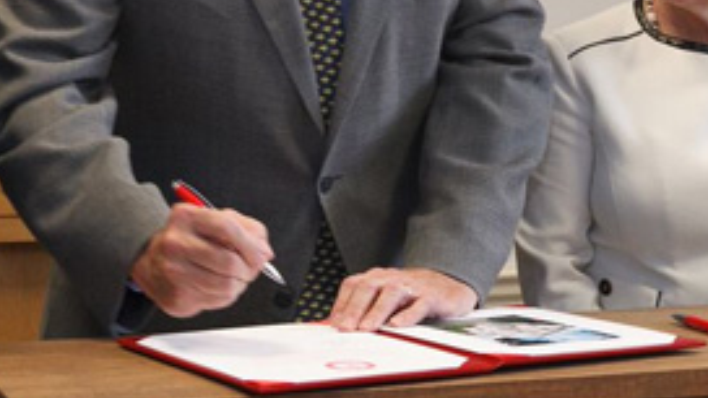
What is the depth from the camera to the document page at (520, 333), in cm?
168.5
